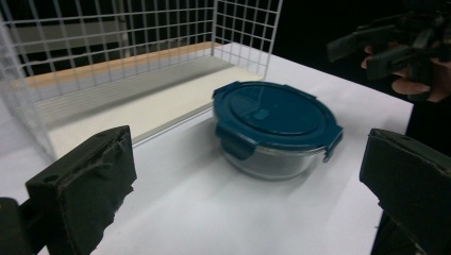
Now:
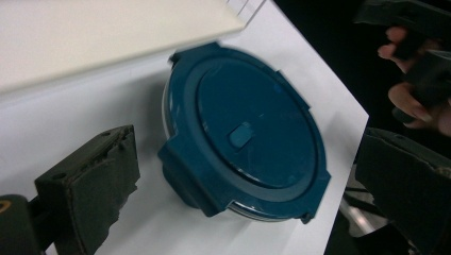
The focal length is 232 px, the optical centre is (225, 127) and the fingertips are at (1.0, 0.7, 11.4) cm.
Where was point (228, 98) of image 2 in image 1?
[249, 102]
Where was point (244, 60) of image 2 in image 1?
[257, 85]
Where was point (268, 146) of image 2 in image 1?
[283, 117]
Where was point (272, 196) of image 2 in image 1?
[292, 138]
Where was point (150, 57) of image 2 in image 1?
[204, 110]
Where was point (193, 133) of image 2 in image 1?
[230, 118]
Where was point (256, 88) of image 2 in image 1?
[269, 95]
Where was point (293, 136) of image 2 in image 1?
[303, 111]
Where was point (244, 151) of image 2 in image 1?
[264, 121]
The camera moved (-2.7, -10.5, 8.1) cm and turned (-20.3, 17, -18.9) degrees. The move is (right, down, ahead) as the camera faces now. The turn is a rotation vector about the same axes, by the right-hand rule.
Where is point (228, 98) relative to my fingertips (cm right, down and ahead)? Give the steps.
Match in image 1: (249, 102)
Lens distortion: small
Corrected for the turn = (249, 102) rotated by (20.3, -17, 18.9) degrees = (201, 11)
Parallax in y = 11 - 98 = -87 px
Pixels from centre = 11 - 127 = -116 px
Depth = (focal length * move down - pixels from centre * move ahead) / parallax = (232 * (-10.5) - (-116) * 8.1) / (-87) = (-2436 - (-939.6)) / (-87) = -1496.4 / (-87) = 17.2 cm
Right of the camera = (x - centre x) * depth / focal length = (228 - 225) * 17.2 / 232 = 0.2 cm
Down from the camera = (y - centre y) * depth / focal length = (98 - 127) * 17.2 / 232 = -2.1 cm
From the fingertips = (right, down, depth) - fingertips = (0.2, -2.1, 17.2) - (1.0, 0.7, 11.4) = (-0.8, -2.8, 5.8) cm
Between the fingers? no
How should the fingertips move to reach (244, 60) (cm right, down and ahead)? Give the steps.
Match in image 1: (257, 85)
Lens distortion: small
Corrected for the turn = (257, 85) rotated by (20.3, -17, 18.9) degrees = (216, -5)
Parallax in y = -5 - 60 = -65 px
Pixels from centre = -5 - 127 = -132 px
Depth = (focal length * move down - pixels from centre * move ahead) / parallax = (232 * (-10.5) - (-132) * 8.1) / (-65) = (-2436 - (-1069.2)) / (-65) = -1366.8 / (-65) = 21.0 cm
Right of the camera = (x - centre x) * depth / focal length = (244 - 225) * 21.0 / 232 = 1.7 cm
Down from the camera = (y - centre y) * depth / focal length = (60 - 127) * 21.0 / 232 = -6.1 cm
From the fingertips = (right, down, depth) - fingertips = (1.7, -6.1, 21.0) - (1.0, 0.7, 11.4) = (0.7, -6.8, 9.6) cm
Between the fingers? no
